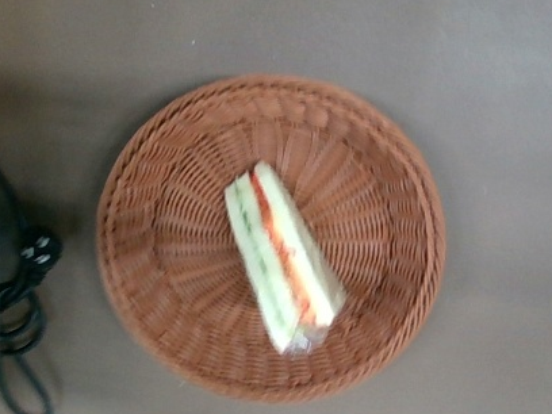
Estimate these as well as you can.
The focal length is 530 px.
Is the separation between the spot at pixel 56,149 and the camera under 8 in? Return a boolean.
false
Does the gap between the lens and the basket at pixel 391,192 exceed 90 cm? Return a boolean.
false
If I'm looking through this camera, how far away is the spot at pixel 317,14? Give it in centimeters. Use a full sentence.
From the lens, the spot at pixel 317,14 is about 44.0 cm away.
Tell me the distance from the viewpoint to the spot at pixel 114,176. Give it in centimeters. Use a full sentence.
The distance from the camera to the spot at pixel 114,176 is 43.1 cm.
